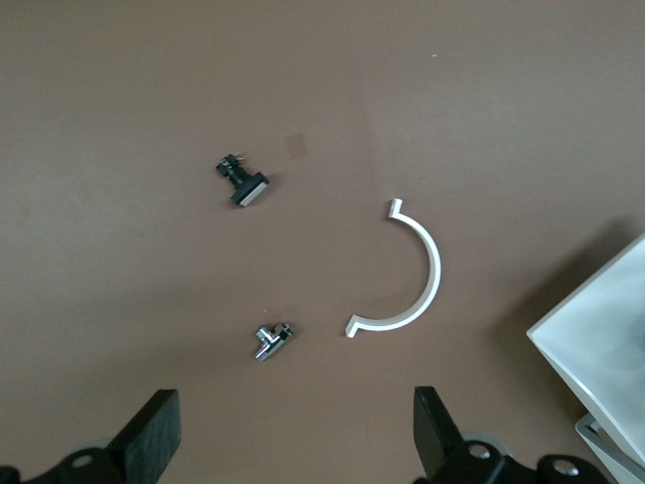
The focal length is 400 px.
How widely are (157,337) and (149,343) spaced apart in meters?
0.01

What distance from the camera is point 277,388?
21.52 inches

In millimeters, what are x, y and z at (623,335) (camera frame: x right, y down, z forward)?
(377, 117, 489)

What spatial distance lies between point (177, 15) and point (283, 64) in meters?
0.14

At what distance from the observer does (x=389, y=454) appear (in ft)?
1.84

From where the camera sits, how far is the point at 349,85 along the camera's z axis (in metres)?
0.51

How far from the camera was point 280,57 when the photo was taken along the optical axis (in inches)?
19.96

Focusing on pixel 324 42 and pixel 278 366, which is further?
pixel 278 366

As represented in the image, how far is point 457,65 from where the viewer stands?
0.52 m

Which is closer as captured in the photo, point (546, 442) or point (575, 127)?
point (575, 127)

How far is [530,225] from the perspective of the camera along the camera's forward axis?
539 mm

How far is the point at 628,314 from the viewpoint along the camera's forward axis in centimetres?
48.4

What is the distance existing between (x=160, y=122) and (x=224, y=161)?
9.8cm

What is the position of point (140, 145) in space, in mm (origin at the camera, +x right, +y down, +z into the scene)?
(-233, -125, 510)

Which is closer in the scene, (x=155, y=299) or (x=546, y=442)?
(x=155, y=299)

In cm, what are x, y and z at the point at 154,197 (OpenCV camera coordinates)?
(-21.9, -5.8, 51.7)

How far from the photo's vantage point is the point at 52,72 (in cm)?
49.8

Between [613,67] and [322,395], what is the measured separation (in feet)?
1.94

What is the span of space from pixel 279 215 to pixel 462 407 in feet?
1.23

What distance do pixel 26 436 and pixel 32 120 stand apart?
42.4cm

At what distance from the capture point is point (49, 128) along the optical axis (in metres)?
0.50
